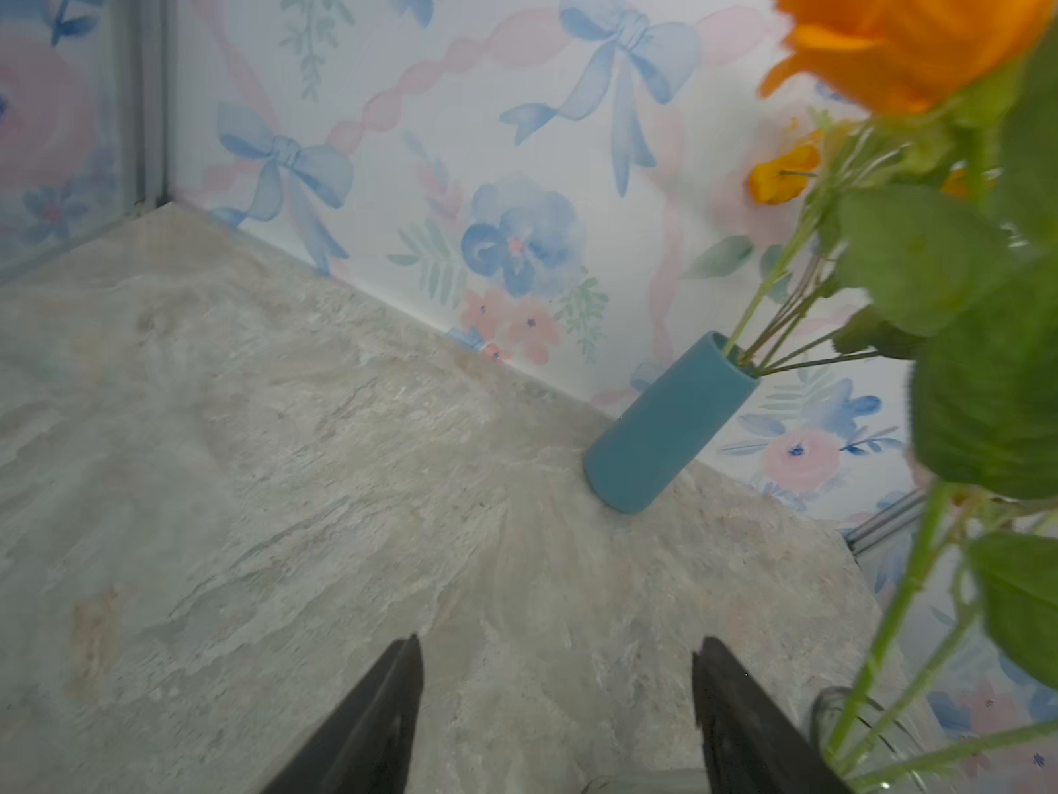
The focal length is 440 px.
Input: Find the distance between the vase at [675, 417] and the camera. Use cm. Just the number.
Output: 46.8
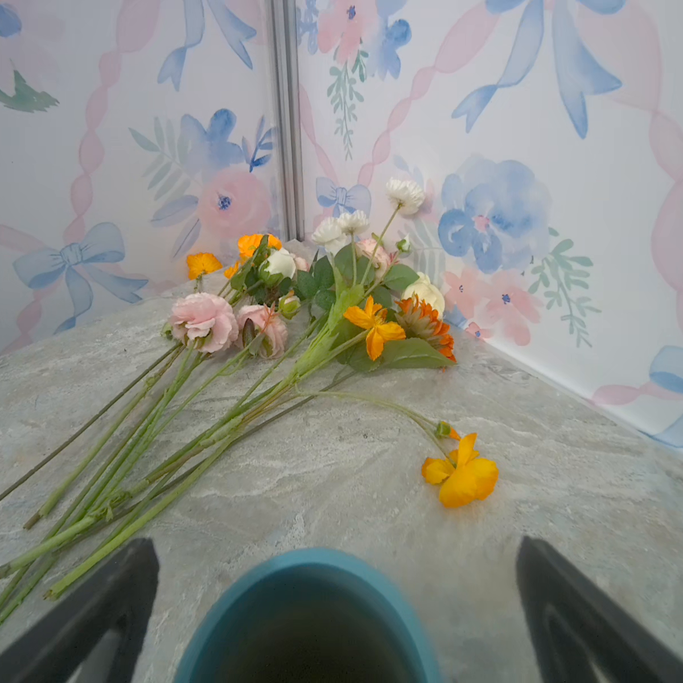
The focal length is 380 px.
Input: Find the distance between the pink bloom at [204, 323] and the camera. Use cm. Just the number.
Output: 43.9
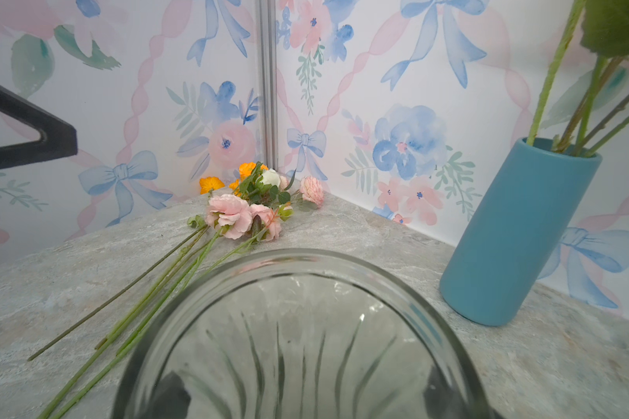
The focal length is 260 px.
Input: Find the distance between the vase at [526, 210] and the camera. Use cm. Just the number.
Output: 28.0
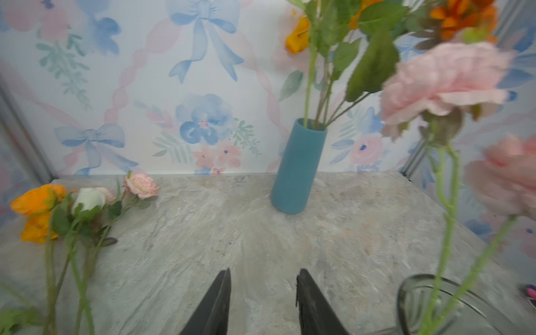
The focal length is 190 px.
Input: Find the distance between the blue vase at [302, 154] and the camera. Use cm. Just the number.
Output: 40.2
